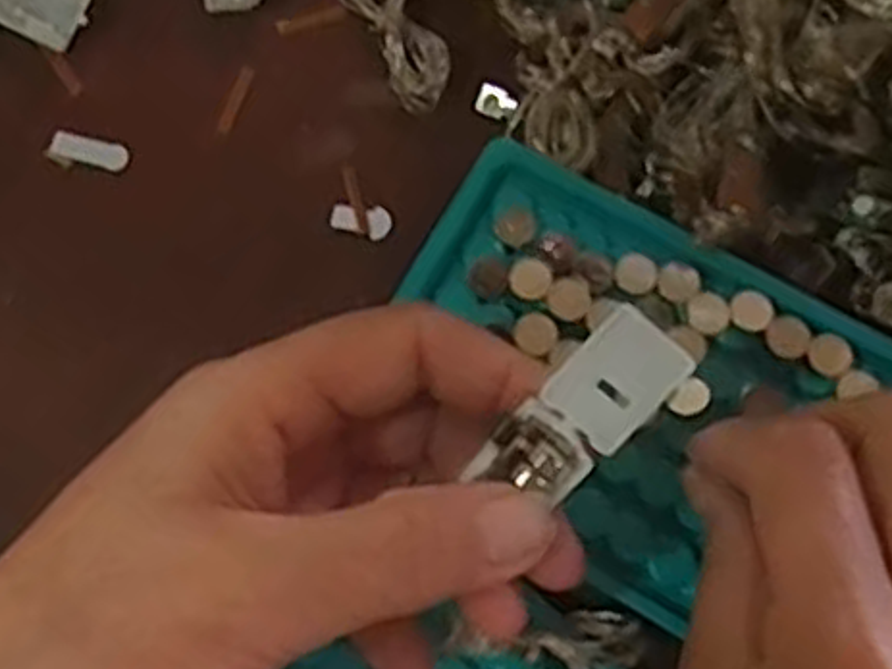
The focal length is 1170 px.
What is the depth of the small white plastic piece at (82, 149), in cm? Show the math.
Opposite edges: (48, 144), (129, 162)
Real size: about 2.5 cm
Size in pixels = sqrt((129 - 48)^2 + (162 - 144)^2) = 83 px
Depth = focal length * real size / size in pixels = 1170 * 2.5 / 83 = 35.2 cm
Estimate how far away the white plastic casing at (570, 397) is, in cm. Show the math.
Opposite edges: (632, 305), (467, 481)
Real size: about 4.9 cm
Size in pixels = sqrt((632 - 467)^2 + (481 - 305)^2) = 241 px
Depth = focal length * real size / size in pixels = 1170 * 4.9 / 241 = 23.8 cm
